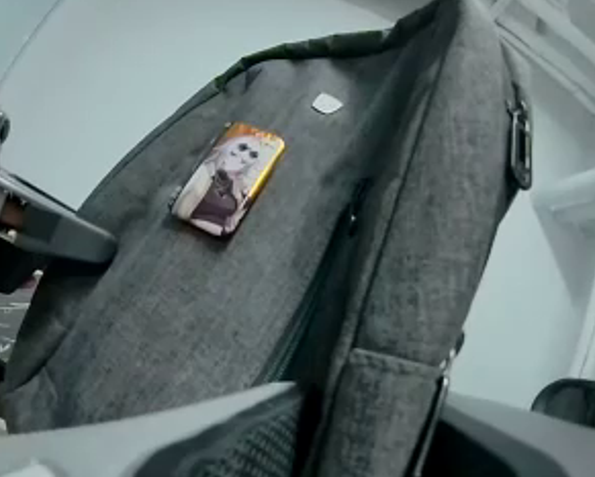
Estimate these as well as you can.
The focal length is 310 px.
Tell me how far into the scene the spot at (242,99) sits, measured from the camera. Measure in centimetres. Use a full sentence.
=> The estimated depth of the spot at (242,99) from the camera is 23.4 cm.
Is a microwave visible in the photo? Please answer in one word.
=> No
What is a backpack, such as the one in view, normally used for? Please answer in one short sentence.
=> It is normally used for carrying belongings on one's back.
Quick one: depth of the small picture badge @ (230,181) in centimetres? Use a full sentence.
=> The distance from the camera to the small picture badge @ (230,181) comes out to 16.6 cm.
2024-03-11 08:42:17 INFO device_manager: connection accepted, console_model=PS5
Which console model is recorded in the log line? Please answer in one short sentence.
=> The recorded console model is PS5.
From where this photo was taken, how far away is the backpack @ (299,226) in centimetres? Tell me briefly.
=> Measured from the camera, the backpack @ (299,226) is 14.9 cm away.
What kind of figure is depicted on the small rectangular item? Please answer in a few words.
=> A light-haired cartoon character
